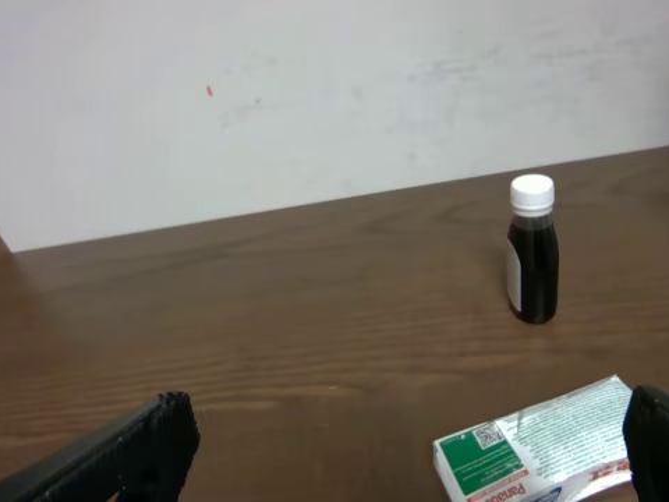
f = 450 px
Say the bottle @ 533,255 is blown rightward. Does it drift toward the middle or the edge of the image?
the edge

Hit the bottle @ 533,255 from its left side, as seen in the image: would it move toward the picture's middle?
no

